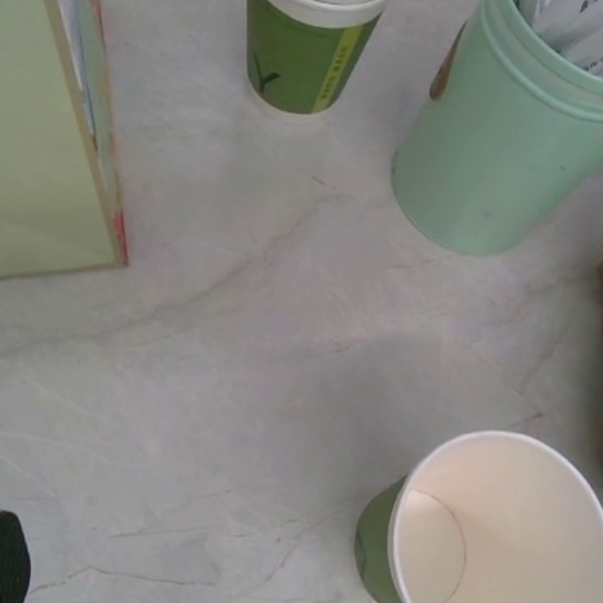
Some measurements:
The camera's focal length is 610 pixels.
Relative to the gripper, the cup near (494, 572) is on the right.
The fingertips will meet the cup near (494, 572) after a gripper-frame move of 90 mm to the right, 176 mm down and 144 mm forward.
